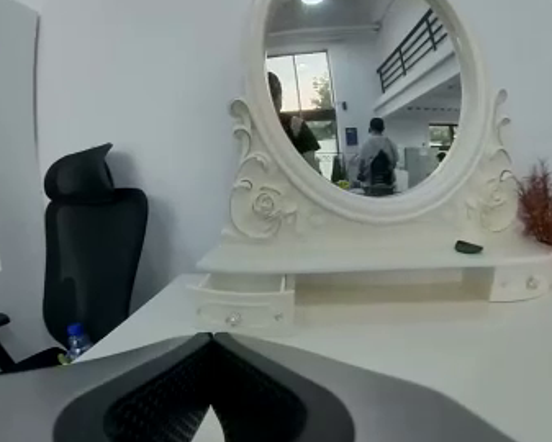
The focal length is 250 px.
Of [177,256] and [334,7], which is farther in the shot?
[177,256]

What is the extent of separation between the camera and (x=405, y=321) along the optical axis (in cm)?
40.6

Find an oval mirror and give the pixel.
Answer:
(359, 81)

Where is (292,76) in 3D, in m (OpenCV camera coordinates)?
(0.047, -0.321, 0.513)

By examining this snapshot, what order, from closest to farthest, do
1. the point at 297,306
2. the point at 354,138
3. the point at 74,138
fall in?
the point at 297,306
the point at 354,138
the point at 74,138

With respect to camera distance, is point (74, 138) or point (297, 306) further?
point (74, 138)

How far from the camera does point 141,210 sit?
55.4 centimetres

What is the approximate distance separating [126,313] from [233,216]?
0.375 m

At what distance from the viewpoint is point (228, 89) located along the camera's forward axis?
583 mm

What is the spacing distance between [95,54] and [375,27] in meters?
0.868

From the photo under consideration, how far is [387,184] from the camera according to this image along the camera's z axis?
21.25 inches

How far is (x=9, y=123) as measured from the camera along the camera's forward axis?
0.567 metres

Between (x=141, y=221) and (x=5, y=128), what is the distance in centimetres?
76.5

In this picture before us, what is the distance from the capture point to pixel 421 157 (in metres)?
0.529

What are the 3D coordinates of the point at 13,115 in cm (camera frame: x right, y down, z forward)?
(-100.0, -42.6, 58.2)

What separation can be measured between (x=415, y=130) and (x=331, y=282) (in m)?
0.384

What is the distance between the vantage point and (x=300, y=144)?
525 mm

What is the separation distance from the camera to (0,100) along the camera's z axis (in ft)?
1.693
